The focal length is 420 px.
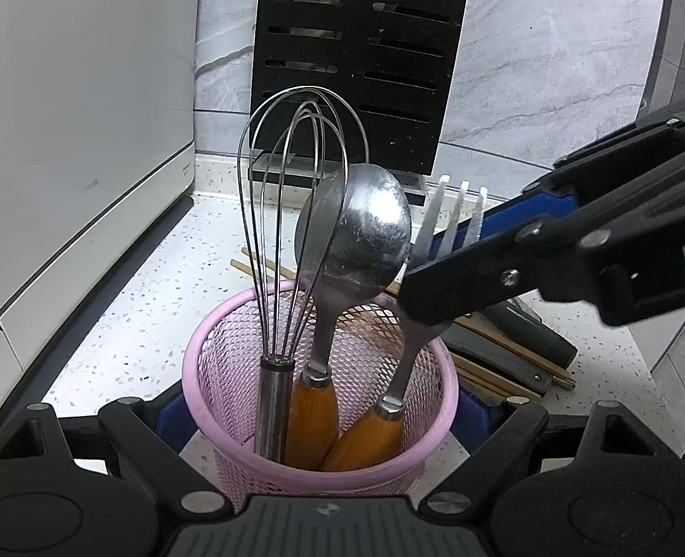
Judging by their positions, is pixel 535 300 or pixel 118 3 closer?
pixel 118 3

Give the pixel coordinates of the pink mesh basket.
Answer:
[364, 476]

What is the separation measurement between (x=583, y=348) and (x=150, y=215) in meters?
0.392

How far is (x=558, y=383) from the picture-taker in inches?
10.97

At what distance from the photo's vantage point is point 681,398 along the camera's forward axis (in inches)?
42.69

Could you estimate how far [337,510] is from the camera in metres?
0.061

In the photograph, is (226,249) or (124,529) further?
(226,249)

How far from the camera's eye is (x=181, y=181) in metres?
0.396

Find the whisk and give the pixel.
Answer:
(273,411)

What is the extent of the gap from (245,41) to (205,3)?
0.195ft

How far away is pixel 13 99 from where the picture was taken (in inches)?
6.01

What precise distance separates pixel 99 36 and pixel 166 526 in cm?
27.5

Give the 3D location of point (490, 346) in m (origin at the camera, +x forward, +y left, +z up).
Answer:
(0.287, -0.105, -0.048)

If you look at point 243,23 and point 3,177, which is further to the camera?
point 243,23

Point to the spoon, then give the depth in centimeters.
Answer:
(359, 249), 12.4 centimeters

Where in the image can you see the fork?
(418, 339)

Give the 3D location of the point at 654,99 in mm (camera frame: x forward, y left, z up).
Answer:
(1189, -1193, 688)

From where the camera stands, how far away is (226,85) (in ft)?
1.261

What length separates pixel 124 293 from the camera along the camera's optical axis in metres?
0.301

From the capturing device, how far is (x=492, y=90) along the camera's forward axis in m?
0.364

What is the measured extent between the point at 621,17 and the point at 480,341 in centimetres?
35.3
